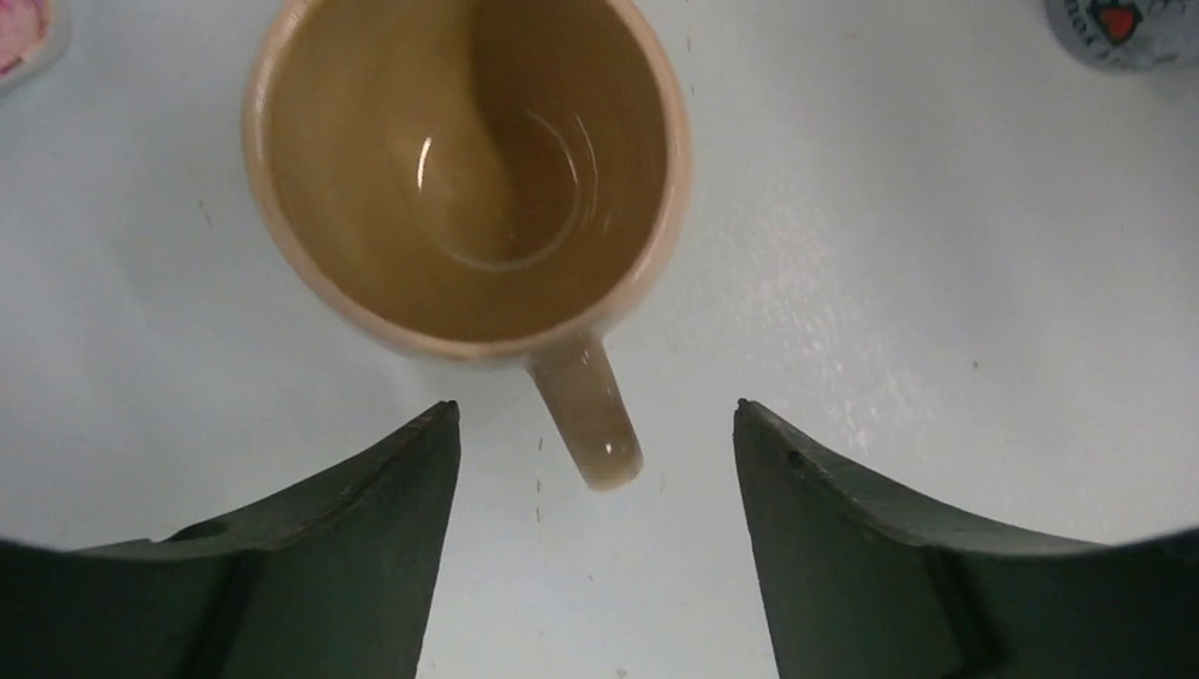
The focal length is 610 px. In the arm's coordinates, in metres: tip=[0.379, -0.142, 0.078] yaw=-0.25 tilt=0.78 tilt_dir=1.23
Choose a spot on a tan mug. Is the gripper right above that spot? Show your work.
Tan mug: pixel (468, 140)
Spot straight below the gripper: (597, 418)
Error right in the image ≈ -0.037 m
Error up in the image ≈ 0.080 m
Image right, in the arm's axes = (cos(yaw), sin(yaw)) = (cos(-0.25), sin(-0.25)) = (0.969, -0.247)
Image up, in the arm's axes = (-sin(yaw), cos(yaw)) = (0.247, 0.969)
Move = error right * image right + error up * image up = -0.037 * (0.969, -0.247) + 0.080 * (0.247, 0.969) = (-0.016, 0.087) m
New position = tip + move = (0.379, -0.142) + (-0.016, 0.087) = (0.363, -0.055) m
Length of the move = sqrt((-0.016)^2 + 0.087^2) = 0.088 m
Lined up (within 0.02 m)? 0.088 >= 0.02, so no
